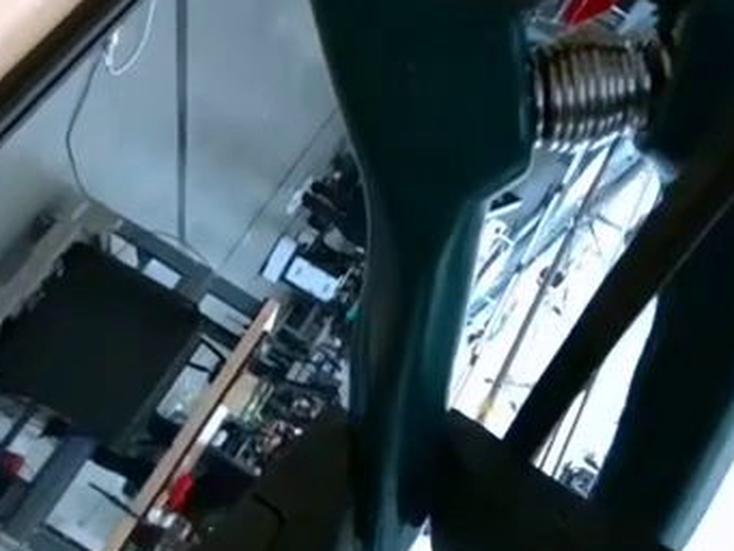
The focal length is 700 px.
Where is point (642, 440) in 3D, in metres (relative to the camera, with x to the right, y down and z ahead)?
(0.038, 0.023, 0.097)

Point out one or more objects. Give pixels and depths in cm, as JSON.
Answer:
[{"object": "spring", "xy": [593, 76], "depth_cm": 8.1}]

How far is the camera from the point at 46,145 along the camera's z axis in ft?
7.044

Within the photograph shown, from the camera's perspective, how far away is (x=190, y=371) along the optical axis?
2487 mm

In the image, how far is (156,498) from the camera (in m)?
2.324

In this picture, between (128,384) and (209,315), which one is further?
(209,315)

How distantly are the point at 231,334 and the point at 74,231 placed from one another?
0.668m

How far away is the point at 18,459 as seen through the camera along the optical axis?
2.217 m

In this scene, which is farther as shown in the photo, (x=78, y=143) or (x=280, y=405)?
(x=280, y=405)

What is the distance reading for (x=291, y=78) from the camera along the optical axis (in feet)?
14.004

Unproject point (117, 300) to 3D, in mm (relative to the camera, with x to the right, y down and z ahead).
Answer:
(-850, 84, 2298)

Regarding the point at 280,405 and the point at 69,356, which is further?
the point at 280,405

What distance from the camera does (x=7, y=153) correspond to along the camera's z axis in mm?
1972

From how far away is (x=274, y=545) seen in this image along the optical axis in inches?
2.42

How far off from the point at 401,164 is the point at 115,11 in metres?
0.455

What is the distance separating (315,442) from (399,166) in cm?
3.7

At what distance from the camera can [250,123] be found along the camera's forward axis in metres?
4.031

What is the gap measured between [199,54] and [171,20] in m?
0.390
